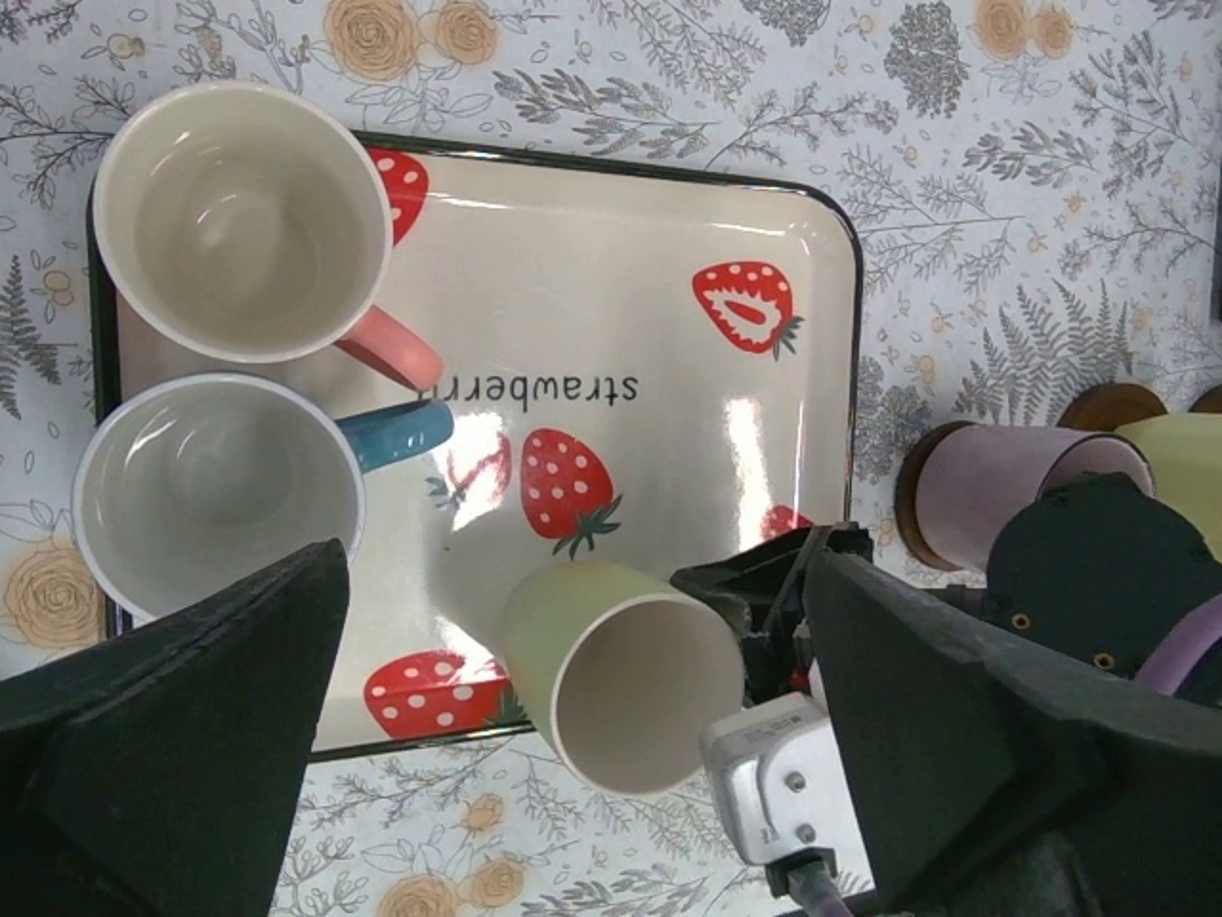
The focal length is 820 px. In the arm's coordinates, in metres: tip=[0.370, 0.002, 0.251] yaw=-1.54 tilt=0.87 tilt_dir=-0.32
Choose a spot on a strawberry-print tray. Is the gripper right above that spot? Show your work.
Strawberry-print tray: at (627, 295)
Where the gripper would land: (388, 472)
Offset right in the picture ≈ 0.115 m
Offset up in the picture ≈ 0.083 m
Picture right, in the arm's axes = (cos(yaw), sin(yaw)) = (cos(-1.54), sin(-1.54)) = (0.031, -1.000)
Picture up, in the arm's axes = (-sin(yaw), cos(yaw)) = (1.000, 0.031)
Move = offset right × picture right + offset up × picture up = 0.115 × (0.031, -1.000) + 0.083 × (1.000, 0.031) = (0.087, -0.112) m
Goal = tip + move = (0.370, 0.002) + (0.087, -0.112) = (0.457, -0.110) m
Length of the move = √(0.087² + (-0.112)²) = 0.142 m
Lined up (within 0.02 m)? 0.142 ≥ 0.02, so no
